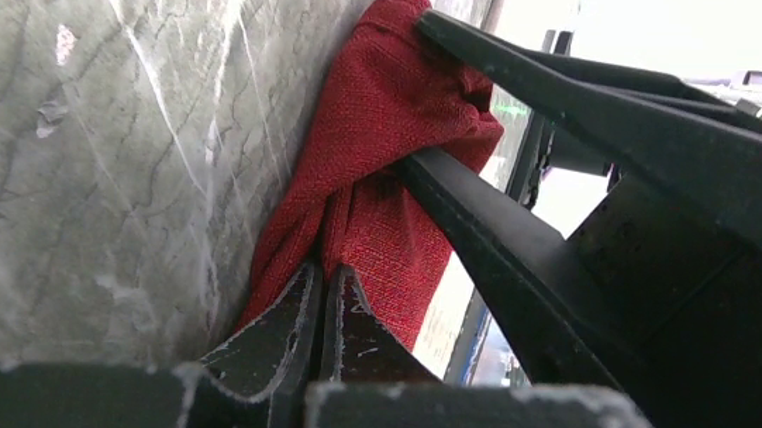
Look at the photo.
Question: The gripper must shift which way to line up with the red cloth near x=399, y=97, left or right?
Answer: right

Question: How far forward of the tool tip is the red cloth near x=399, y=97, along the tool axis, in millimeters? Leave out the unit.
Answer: 32

